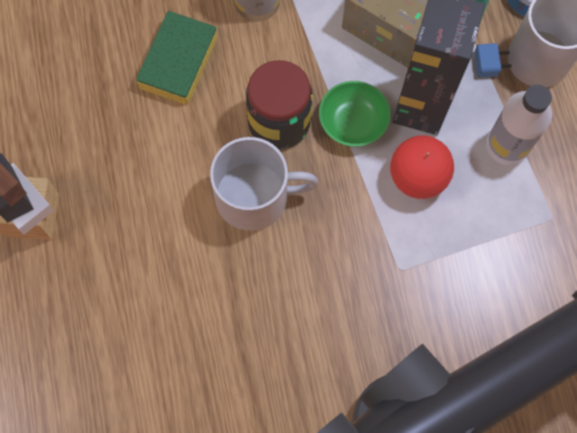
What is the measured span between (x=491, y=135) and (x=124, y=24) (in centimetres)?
49.8

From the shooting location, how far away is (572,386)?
3.511 feet

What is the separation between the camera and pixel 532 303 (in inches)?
43.29

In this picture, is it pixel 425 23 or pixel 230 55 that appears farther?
pixel 230 55

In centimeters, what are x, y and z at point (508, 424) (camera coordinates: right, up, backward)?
(25.4, -24.0, -105.6)

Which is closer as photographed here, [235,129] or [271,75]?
[271,75]

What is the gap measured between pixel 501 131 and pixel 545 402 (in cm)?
32.2

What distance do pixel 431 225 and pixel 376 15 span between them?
0.879 ft

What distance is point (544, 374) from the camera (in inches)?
34.24

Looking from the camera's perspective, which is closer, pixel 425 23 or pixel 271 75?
pixel 425 23

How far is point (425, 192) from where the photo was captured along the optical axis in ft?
3.574

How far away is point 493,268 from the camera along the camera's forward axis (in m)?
1.112

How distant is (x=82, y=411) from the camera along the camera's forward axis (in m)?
1.055

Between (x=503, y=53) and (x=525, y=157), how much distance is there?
145mm

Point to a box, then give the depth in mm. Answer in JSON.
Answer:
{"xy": [438, 63], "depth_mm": 991}

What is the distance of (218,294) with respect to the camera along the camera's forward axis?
109.9cm

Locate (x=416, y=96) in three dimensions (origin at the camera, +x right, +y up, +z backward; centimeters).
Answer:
(15.1, 14.1, -108.0)

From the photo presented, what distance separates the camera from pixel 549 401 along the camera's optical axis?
3.492 feet

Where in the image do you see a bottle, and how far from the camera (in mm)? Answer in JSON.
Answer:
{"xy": [520, 125], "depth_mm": 1051}
